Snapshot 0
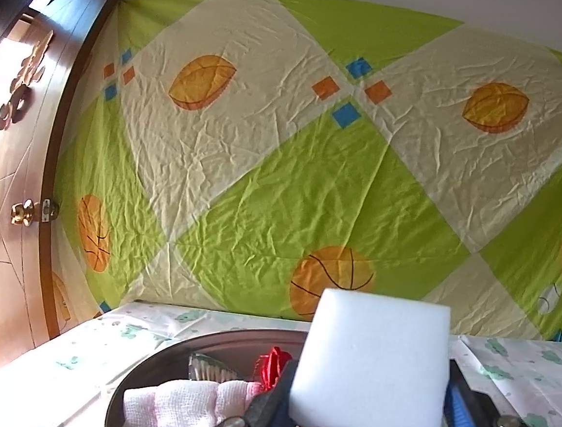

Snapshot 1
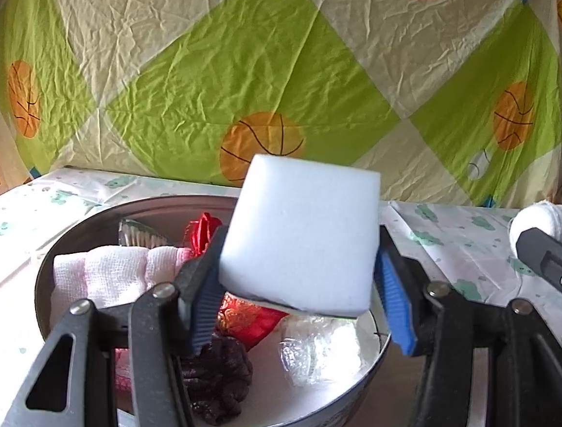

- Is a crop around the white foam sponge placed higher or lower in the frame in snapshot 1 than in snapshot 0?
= higher
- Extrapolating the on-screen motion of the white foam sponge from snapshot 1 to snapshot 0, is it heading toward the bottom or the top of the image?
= the bottom
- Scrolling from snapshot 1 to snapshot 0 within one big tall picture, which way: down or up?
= up
